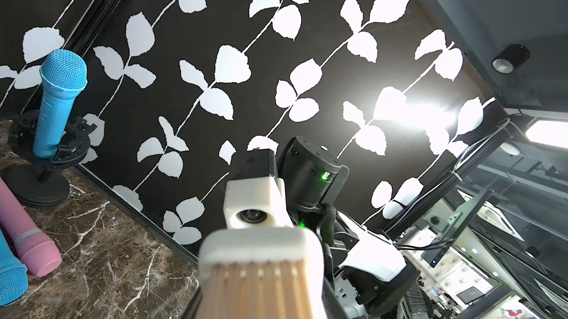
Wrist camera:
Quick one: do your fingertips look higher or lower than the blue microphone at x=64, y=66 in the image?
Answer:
lower
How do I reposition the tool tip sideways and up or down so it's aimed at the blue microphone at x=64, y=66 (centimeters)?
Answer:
26.2 to the left, 5.1 up
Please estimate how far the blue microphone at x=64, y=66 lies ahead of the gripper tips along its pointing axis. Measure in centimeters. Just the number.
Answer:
25.5
